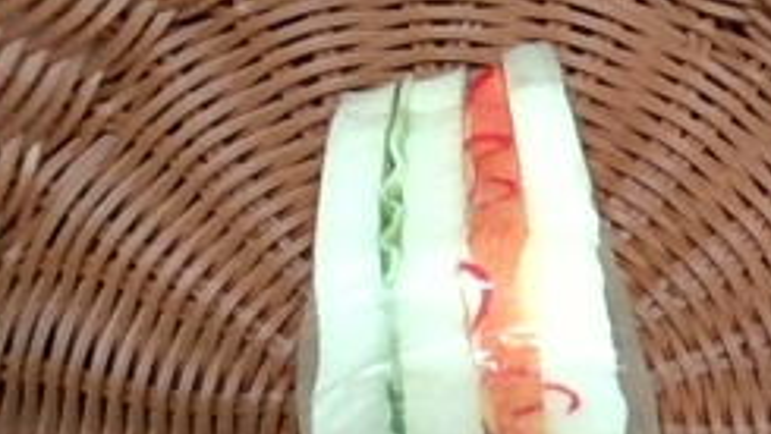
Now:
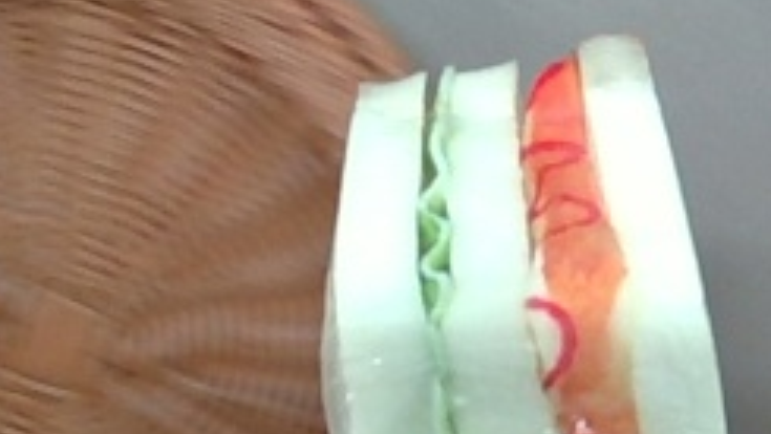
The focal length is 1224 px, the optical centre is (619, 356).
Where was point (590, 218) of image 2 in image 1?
moved
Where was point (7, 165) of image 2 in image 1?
hidden
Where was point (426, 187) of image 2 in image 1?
moved
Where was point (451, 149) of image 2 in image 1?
moved
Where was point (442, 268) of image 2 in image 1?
moved
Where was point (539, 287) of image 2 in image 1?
moved
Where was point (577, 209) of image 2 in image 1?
moved
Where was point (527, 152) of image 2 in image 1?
moved
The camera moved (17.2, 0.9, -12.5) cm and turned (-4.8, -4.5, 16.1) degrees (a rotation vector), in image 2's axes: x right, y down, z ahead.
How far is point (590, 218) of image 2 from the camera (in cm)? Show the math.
In image 1: it moved, so can't triangulate
Depth by eye ≈ 17.0 cm
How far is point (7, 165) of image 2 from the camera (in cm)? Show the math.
In image 1: hidden, so can't triangulate
Depth by eye ≈ 39.0 cm
